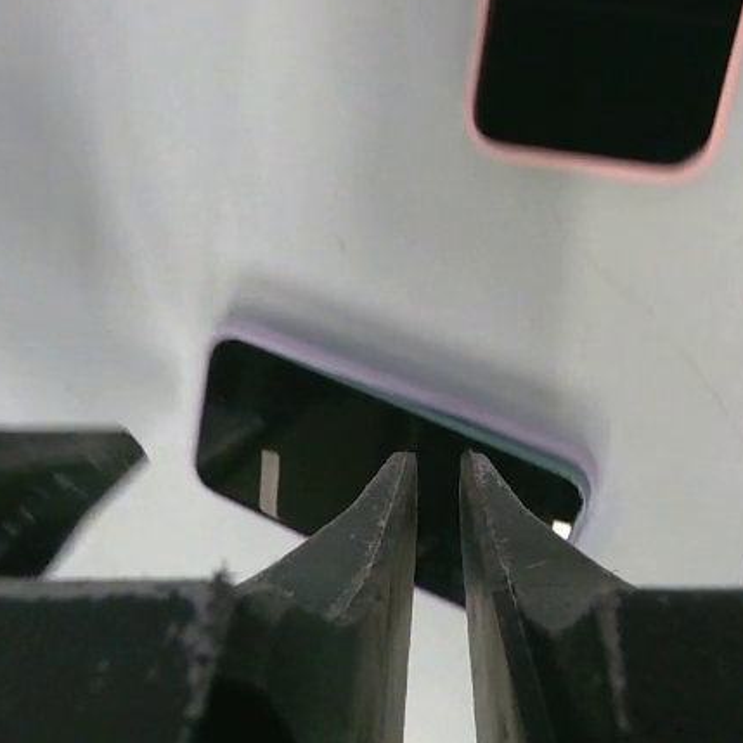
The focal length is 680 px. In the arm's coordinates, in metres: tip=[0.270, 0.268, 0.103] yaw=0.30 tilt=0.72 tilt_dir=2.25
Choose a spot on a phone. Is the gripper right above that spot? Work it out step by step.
Phone: at (605, 71)
Where the gripper would land: (517, 372)
Gap right in the picture ≈ 0.026 m
Gap up in the picture ≈ 0.092 m
Picture right, in the arm's axes = (cos(yaw), sin(yaw)) = (cos(0.30), sin(0.30)) = (0.955, 0.296)
Picture up, in the arm's axes = (-sin(yaw), cos(yaw)) = (-0.296, 0.955)
Move = gap right · picture right + gap up · picture up = 0.026 · (0.955, 0.296) + 0.092 · (-0.296, 0.955) = (-0.002, 0.096) m
New position = tip + move = (0.270, 0.268) + (-0.002, 0.096) = (0.268, 0.364) m
Length of the move = √((-0.002)² + 0.096²) = 0.096 m
Lined up (within 0.02 m)? 0.096 ≥ 0.02, so no
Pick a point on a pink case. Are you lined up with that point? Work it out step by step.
Pink case: at (525, 155)
Where the gripper would land: (517, 372)
Gap right in the picture ≈ 0.004 m
Gap up in the picture ≈ 0.070 m
Picture right, in the arm's axes = (cos(yaw), sin(yaw)) = (cos(0.30), sin(0.30)) = (0.955, 0.296)
Picture up, in the arm's axes = (-sin(yaw), cos(yaw)) = (-0.296, 0.955)
Move = gap right · picture right + gap up · picture up = 0.004 · (0.955, 0.296) + 0.070 · (-0.296, 0.955) = (-0.017, 0.068) m
New position = tip + move = (0.270, 0.268) + (-0.017, 0.068) = (0.253, 0.336) m
Length of the move = √((-0.017)² + 0.068²) = 0.070 m
Lined up (within 0.02 m)? 0.070 ≥ 0.02, so no
